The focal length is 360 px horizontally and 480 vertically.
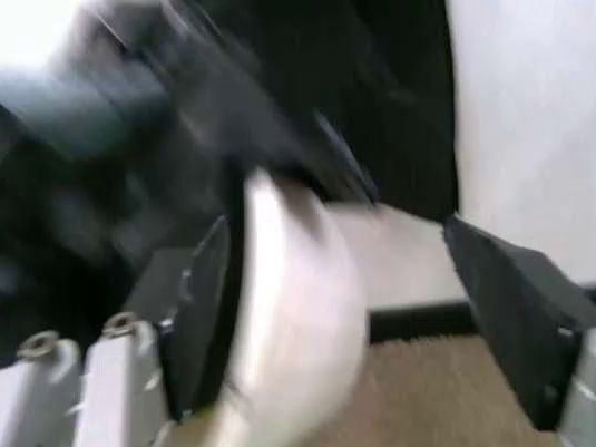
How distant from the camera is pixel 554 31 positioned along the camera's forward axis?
15.02 inches

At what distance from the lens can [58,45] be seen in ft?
1.60

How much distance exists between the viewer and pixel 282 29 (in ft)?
1.27

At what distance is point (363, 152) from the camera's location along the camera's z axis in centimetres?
41.8

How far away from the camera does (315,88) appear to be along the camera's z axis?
40.6cm

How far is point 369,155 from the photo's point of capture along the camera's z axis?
41.7 cm

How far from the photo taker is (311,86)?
0.41 meters

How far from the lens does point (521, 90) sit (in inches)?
16.14
